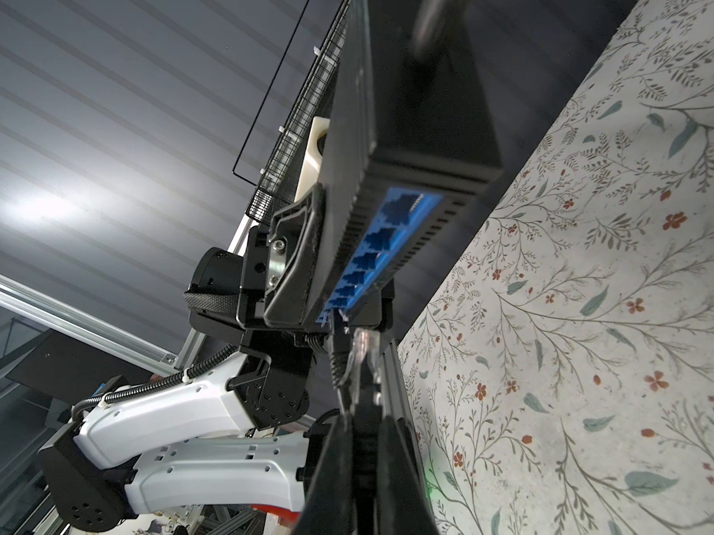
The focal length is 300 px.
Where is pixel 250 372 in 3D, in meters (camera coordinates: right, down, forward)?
(-0.105, 0.097, 0.303)

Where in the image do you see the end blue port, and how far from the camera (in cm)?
(336, 308), 14.3 cm

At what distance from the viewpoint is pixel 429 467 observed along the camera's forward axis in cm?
39.1

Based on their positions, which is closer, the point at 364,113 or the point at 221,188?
the point at 364,113

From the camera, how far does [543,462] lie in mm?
265

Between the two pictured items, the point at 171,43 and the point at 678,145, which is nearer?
the point at 678,145

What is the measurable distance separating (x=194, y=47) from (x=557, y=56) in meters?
0.604

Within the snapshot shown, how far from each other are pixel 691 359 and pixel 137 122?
0.747 metres

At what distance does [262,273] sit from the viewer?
19.0cm

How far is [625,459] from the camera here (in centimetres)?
21.5

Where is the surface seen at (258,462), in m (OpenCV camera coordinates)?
(-0.112, 0.209, 0.352)

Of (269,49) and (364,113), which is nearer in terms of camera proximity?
(364,113)

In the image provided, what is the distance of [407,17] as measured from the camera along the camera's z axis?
0.225 feet

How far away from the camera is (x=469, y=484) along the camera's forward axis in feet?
1.068

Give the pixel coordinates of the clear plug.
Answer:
(365,344)

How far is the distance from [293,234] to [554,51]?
588mm

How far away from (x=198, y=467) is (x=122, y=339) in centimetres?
44.3

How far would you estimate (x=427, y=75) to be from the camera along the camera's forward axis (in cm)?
6.3

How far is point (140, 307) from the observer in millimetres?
638
